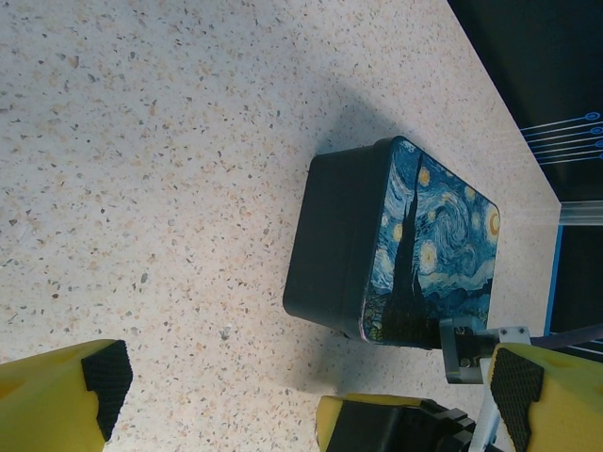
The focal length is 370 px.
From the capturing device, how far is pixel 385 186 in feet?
0.720

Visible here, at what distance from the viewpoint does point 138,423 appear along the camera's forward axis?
0.198m

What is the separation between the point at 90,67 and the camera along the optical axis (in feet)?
0.597

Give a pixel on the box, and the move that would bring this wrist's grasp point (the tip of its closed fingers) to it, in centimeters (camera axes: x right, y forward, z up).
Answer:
(433, 254), offset (9.1, 16.3, 1.4)

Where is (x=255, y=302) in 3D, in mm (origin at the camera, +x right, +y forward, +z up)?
(-31, 248, -52)

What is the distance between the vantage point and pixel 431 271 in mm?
255

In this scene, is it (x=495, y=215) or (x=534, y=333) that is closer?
(x=495, y=215)

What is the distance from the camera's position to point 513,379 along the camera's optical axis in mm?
83

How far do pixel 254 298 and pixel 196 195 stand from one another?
79 mm

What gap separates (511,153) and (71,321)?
59.7 centimetres

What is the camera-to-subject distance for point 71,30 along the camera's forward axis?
176 mm

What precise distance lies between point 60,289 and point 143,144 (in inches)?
3.31

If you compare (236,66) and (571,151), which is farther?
(571,151)

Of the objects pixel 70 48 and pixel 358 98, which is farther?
pixel 358 98

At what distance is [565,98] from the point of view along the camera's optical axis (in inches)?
20.72

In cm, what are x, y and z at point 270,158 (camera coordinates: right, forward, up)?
(-2.1, 25.5, 4.6)

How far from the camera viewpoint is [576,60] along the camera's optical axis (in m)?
0.468

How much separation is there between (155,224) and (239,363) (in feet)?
0.347
